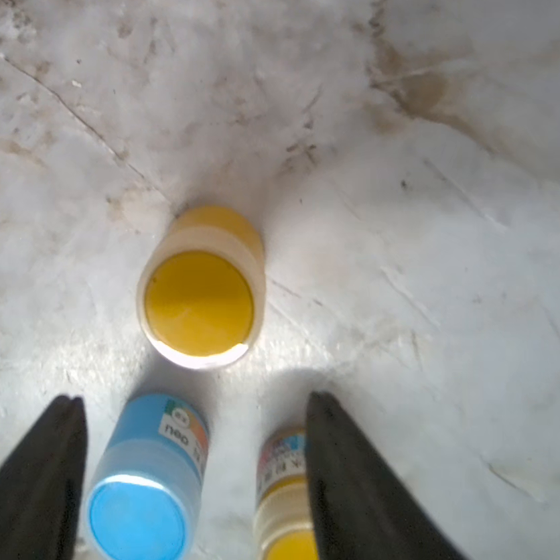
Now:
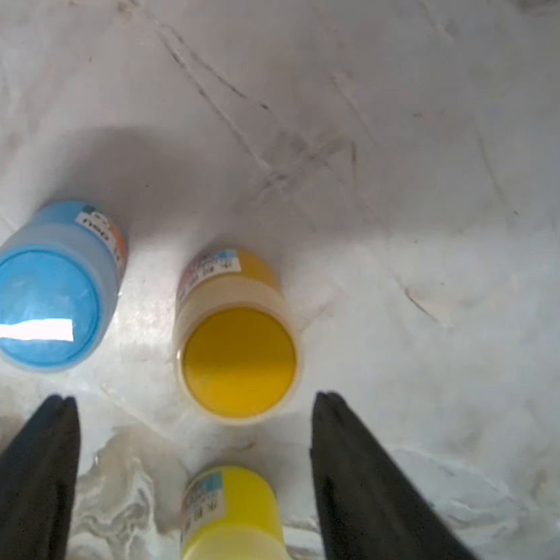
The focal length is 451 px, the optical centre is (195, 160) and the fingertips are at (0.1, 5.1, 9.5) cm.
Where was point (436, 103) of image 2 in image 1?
[496, 288]
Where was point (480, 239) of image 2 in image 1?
out of view
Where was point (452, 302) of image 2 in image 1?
[544, 477]
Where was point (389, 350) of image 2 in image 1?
[477, 521]
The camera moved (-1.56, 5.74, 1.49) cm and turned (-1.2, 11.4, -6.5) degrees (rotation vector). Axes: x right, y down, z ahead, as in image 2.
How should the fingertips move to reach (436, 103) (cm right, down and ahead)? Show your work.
Match in image 1: (496, 288)
Lens distortion: small
Without the rotation = (496, 288) rotated by (1.2, -11.4, 6.5) degrees = (365, 291)
Disparity in y = 291 − 103 = 188 px
Pixels from centre = 291 − 160 = 131 px
Depth = (focal length × move down − pixels from centre × move ahead) / disparity = (451 × 5.74 − 131 × 1.49) / 188 = (2588.74 − 195.19) / 188 = 2393.55 / 188 = 12.7 cm
Right of the camera = (x − centre x) × depth / focal length = (436 − 195) × 12.7 / 451 = 6.8 cm
Down from the camera = (y − centre y) × depth / focal length = (103 − 160) × 12.7 / 451 = -1.6 cm
Offset = (right, down, depth) − fingertips = (6.8, -1.6, 12.7) − (0.1, 5.1, 9.5) = (6.7, -6.7, 3.2) cm
Would closing now pinch that exact spot? no
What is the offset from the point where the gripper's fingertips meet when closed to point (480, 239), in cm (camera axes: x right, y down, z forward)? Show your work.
Match in image 1: out of view, so can't triangulate
Estimated depth ≈ 14.5 cm
Right of the camera = (x − centre x) × depth / focal length = (480 − 195) × 14.5 / 451 = 9.2 cm
Down from the camera = (y − centre y) × depth / focal length = (239 − 160) × 14.5 / 451 = 2.5 cm
Offset = (right, down, depth) − fingertips = (9.2, 2.5, 14.5) − (0.1, 5.1, 9.5) = (9.1, -2.6, 5.0) cm
Would closing now pinch that exact spot? no
